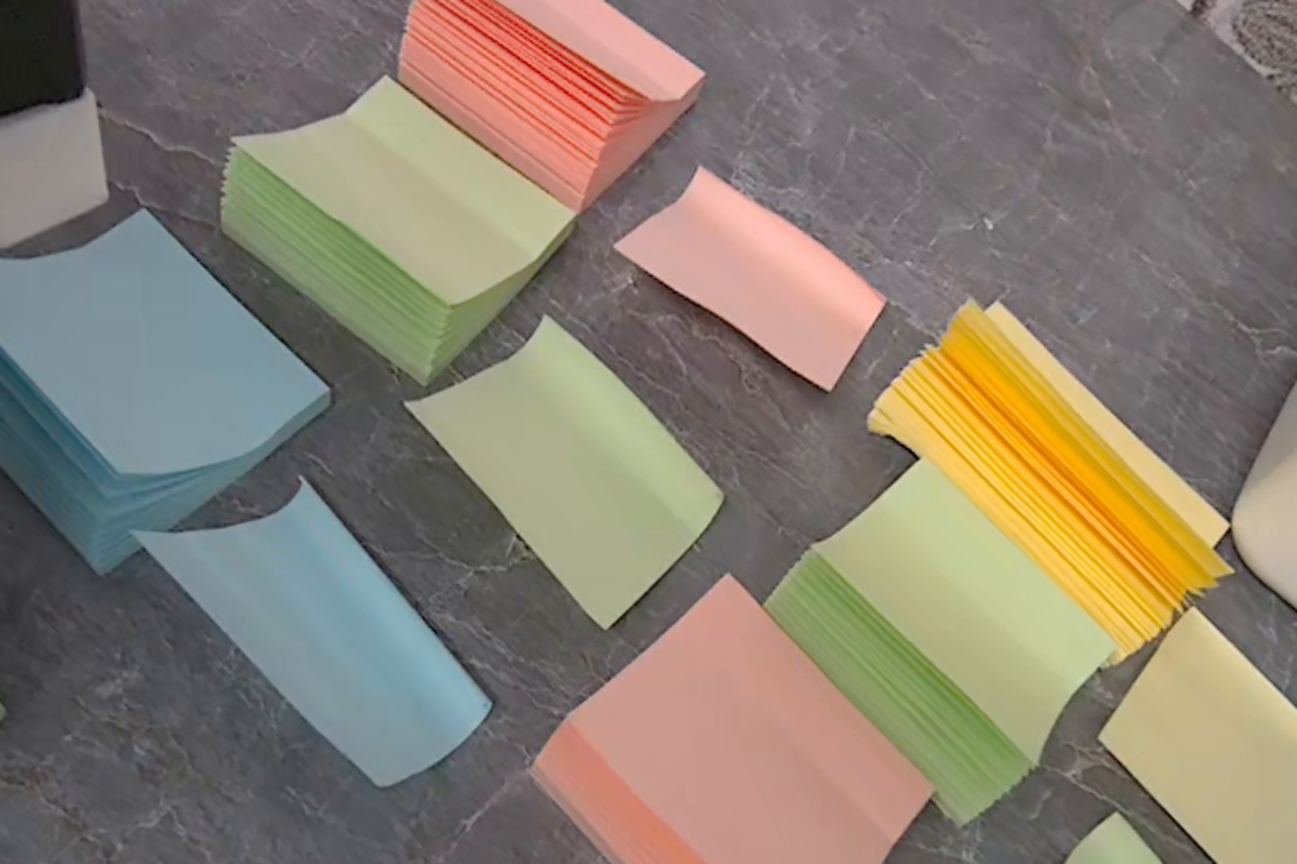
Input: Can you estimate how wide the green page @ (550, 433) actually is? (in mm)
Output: 78 mm.
